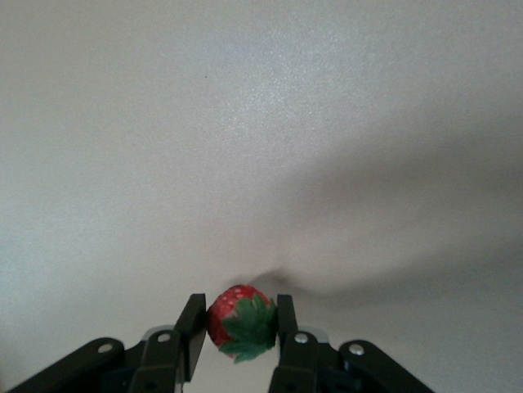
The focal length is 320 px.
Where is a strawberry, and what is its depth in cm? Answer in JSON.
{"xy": [242, 318], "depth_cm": 13.8}
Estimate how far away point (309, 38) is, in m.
0.140
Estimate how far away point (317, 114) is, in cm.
14.6
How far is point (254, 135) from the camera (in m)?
0.157
